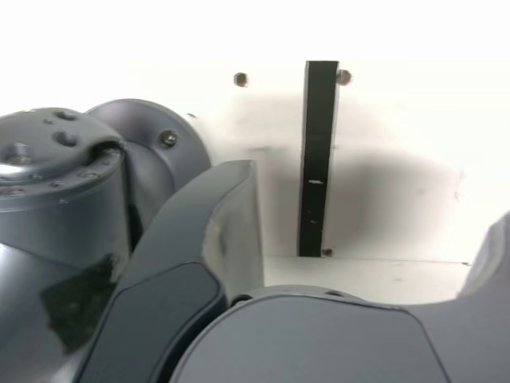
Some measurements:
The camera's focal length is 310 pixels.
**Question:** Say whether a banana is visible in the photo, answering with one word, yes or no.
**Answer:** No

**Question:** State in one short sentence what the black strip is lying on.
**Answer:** The black strip is on a white surface.

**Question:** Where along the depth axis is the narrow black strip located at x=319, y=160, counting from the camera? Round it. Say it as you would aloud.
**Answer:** Twenty-two centimetres

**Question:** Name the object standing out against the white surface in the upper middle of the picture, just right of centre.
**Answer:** A narrow black strip

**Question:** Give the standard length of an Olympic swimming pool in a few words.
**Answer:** 50 metres

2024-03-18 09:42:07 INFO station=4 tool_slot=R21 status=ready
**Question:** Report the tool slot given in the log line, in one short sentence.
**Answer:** The tool slot is R21.

